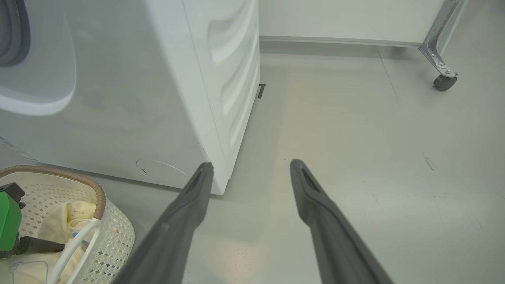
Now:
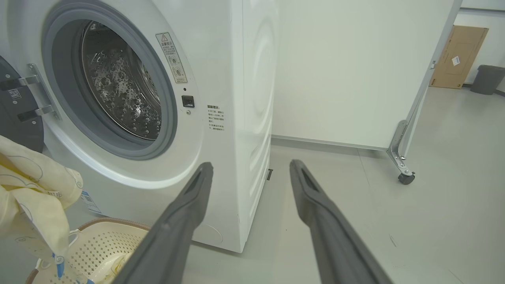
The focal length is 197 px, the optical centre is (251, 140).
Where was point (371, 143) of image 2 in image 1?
[400, 37]
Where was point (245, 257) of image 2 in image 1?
[229, 198]
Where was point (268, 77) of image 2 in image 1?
out of view
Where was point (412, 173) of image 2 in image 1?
[454, 74]
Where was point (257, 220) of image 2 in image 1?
[245, 150]
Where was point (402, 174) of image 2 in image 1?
[441, 75]
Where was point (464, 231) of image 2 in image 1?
out of view
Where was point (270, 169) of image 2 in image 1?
[262, 84]
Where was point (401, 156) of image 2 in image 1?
[437, 53]
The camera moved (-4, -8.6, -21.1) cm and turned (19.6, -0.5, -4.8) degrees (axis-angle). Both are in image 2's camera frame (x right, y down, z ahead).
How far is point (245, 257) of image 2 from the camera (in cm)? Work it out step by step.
Match in image 1: (229, 198)
Lens distortion: small
With the camera's turn undone = (229, 198) rotated by (-19.6, 0.5, 4.8) degrees = (218, 280)
Shift in x = 218 - 245 = -27 px
Pixels from centre = 218 - 251 = -33 px
Depth = (focal length * move right - pixels from centre * move ahead) / shift = (197 * (-4) - (-33) * (-21.1)) / (-27) = (-788 - 696.3) / (-27) = -1484.3 / (-27) = 55.0 cm
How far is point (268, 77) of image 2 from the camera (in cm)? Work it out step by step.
Match in image 1: out of view, so can't triangulate
Depth by eye ~ 53.6 cm
